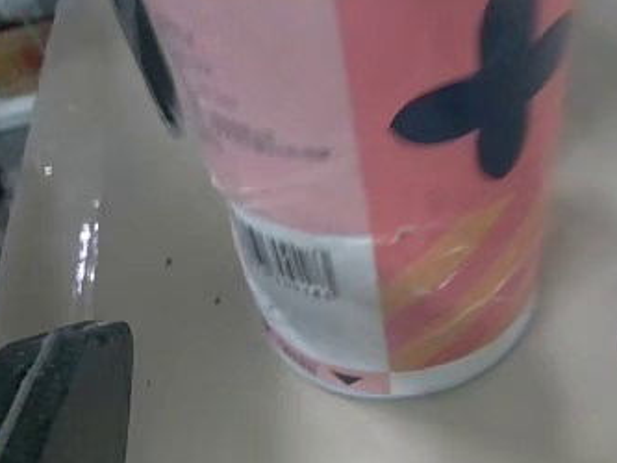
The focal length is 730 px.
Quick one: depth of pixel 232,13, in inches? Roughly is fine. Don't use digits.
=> Three inches
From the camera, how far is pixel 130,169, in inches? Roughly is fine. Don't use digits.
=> Seven inches
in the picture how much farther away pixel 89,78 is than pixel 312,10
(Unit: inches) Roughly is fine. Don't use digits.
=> Five inches
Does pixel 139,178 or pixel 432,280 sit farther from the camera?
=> Pixel 139,178
